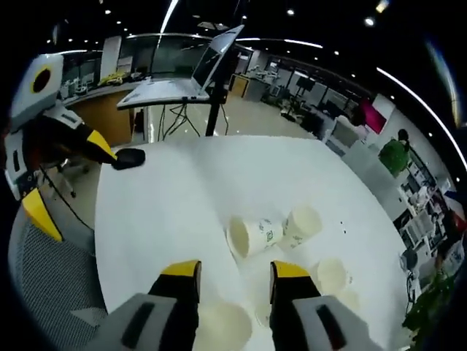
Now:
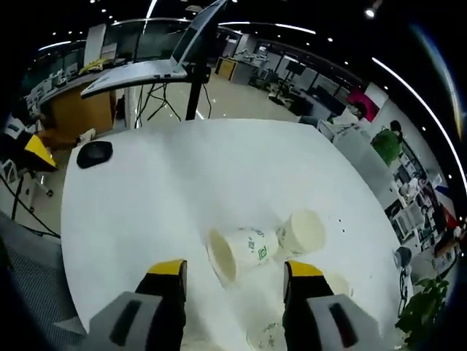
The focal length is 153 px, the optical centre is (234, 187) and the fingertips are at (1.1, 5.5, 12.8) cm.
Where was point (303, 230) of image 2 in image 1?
[303, 219]
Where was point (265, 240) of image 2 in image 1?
[272, 227]
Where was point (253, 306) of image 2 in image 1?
[261, 283]
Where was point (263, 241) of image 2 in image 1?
[270, 227]
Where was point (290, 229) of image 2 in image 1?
[291, 219]
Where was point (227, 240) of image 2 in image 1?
[243, 220]
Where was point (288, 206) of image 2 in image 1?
[293, 202]
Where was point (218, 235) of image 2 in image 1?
[236, 220]
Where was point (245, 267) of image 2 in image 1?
[255, 245]
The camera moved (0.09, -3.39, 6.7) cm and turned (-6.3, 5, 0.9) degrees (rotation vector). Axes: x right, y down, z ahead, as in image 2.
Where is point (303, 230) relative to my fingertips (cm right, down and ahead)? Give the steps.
Match in image 1: (303, 219)
Lens distortion: small
Corrected for the turn = (303, 219) rotated by (6.3, -5, -0.9) degrees = (287, 200)
Parallax in y = 200 - 230 = -30 px
Pixels from centre = 200 - 187 = 13 px
Depth = (focal length × move down - pixels from centre × move ahead) / parallax = (153 × (-3.39) - 13 × 6.7) / (-30) = (-518.67 - 87.1) / (-30) = -605.77 / (-30) = 20.2 cm
Right of the camera ≈ 10.2 cm
Down from the camera ≈ 6.3 cm
Offset = (right, down, depth) - fingertips = (10.2, 6.3, 20.2) - (1.1, 5.5, 12.8) = (9.1, 0.8, 7.4) cm
Between the fingers? no
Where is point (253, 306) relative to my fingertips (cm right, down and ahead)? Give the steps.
Match in image 1: (261, 283)
Lens distortion: too large to triangulate
Depth ≈ 17.6 cm
Right of the camera ≈ 2.9 cm
Down from the camera ≈ 17.7 cm
Offset = (right, down, depth) - fingertips = (2.9, 17.7, 17.6) - (1.1, 5.5, 12.8) = (1.8, 12.2, 4.8) cm
Between the fingers? no
